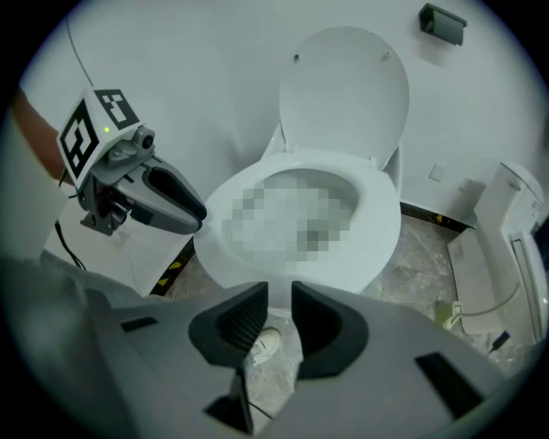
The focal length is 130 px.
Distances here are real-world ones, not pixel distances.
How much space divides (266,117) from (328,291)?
0.907 meters

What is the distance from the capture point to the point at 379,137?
10.03 inches

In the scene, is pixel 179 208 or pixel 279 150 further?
pixel 279 150

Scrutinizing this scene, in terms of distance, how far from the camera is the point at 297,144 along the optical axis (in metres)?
0.404

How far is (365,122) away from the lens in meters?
0.258

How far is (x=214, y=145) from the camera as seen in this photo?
704 millimetres

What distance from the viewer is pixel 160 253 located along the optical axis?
1.685 feet

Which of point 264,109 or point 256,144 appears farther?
point 256,144

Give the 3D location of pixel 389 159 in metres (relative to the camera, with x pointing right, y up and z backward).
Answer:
(0.300, 0.162, -0.263)

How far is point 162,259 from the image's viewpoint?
20.59 inches

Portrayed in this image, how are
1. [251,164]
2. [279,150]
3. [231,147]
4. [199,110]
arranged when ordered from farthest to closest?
[251,164] > [231,147] > [199,110] > [279,150]

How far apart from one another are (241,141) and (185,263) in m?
0.916

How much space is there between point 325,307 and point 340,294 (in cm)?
1.9

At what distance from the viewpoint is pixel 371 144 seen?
278mm

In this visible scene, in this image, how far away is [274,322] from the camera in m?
0.458

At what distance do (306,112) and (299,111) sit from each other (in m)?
0.024

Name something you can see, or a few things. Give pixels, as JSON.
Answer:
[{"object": "white shoe", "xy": [262, 342]}]

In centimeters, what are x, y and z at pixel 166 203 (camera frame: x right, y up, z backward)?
(-11.6, 1.7, -11.2)
